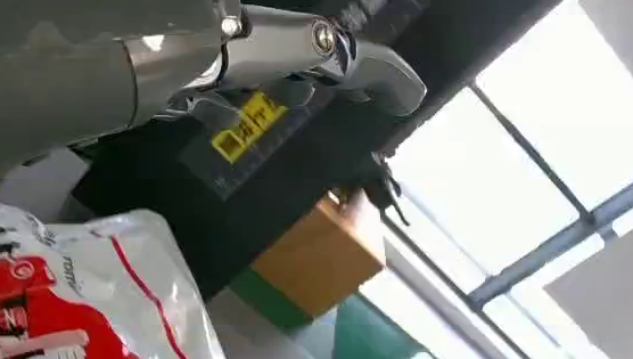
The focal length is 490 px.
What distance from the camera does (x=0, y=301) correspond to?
217 millimetres

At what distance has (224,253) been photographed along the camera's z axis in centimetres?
42.1

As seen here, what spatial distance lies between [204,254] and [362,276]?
24.1 cm

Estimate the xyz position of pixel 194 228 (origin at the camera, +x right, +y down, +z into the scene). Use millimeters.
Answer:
(-105, 42, 415)

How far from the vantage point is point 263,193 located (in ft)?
1.297

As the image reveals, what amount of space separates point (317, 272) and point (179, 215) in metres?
0.241

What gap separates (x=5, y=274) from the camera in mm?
226

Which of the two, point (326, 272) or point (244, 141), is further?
point (326, 272)

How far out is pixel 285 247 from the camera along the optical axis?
59.3 cm

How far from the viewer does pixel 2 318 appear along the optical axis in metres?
0.213

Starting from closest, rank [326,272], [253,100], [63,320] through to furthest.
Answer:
[63,320] < [253,100] < [326,272]

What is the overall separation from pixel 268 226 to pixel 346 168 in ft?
0.274

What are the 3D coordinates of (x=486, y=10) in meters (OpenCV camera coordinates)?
(0.111, -0.110, 0.331)

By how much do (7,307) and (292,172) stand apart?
219mm

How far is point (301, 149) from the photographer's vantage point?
37.8cm

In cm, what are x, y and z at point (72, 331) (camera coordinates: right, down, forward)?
(-11.8, 7.3, 22.6)

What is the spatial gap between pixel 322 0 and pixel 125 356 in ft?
0.829

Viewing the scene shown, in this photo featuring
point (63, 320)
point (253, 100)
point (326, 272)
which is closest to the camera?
point (63, 320)

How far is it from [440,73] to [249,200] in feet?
0.572

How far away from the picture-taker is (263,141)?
1.245 ft

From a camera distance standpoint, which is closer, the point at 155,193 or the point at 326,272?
the point at 155,193

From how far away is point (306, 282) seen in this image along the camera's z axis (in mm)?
611
